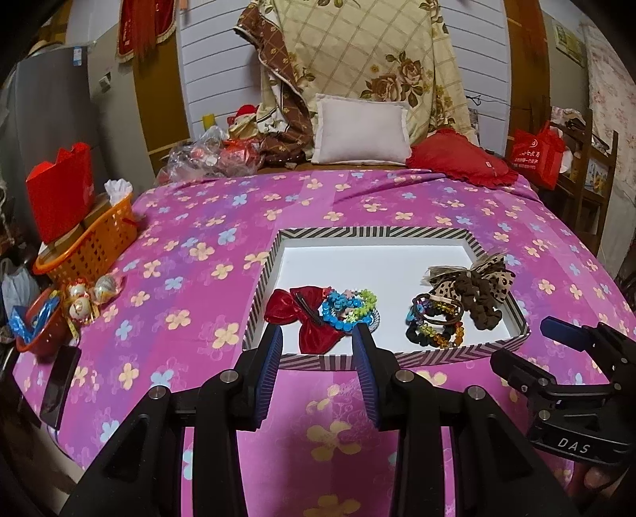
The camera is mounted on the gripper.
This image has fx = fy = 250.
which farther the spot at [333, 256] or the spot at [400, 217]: spot at [400, 217]
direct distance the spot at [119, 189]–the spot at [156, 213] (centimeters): 15.4
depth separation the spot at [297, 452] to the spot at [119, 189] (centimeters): 27.0
